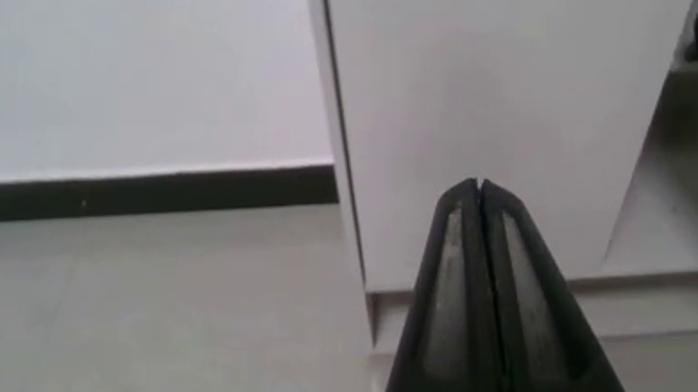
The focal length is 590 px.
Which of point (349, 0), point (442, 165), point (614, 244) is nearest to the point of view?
point (349, 0)

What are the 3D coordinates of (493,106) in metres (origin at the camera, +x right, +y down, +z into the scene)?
(0.087, -0.054, 0.350)

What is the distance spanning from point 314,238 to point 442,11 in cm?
39.2

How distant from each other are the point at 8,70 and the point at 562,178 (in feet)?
1.70

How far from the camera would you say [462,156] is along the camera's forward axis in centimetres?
37.7

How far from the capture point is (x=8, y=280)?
0.67 meters

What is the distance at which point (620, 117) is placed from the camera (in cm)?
35.4

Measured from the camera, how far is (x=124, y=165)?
2.196ft

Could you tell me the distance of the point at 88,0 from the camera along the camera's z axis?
1.806 feet

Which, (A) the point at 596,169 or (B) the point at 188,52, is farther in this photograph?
(B) the point at 188,52

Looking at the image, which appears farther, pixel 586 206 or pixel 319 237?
pixel 319 237

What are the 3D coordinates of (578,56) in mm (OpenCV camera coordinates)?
(131, -80, 324)

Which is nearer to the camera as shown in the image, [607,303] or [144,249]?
[607,303]

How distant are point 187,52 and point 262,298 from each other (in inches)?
9.87

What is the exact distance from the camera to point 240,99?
61.1 cm

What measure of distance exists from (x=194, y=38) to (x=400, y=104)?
0.29 m

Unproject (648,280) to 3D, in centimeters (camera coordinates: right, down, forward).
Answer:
(31.4, 8.8, 57.7)

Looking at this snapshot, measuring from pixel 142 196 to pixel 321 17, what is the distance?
44.2 cm

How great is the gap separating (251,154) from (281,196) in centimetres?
6.0

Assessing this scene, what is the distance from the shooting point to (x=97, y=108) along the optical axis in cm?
62.3

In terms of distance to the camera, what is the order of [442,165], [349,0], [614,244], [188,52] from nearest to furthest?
[349,0] → [442,165] → [614,244] → [188,52]

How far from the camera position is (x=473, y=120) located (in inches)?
14.06

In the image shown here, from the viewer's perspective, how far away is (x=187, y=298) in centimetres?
63.2
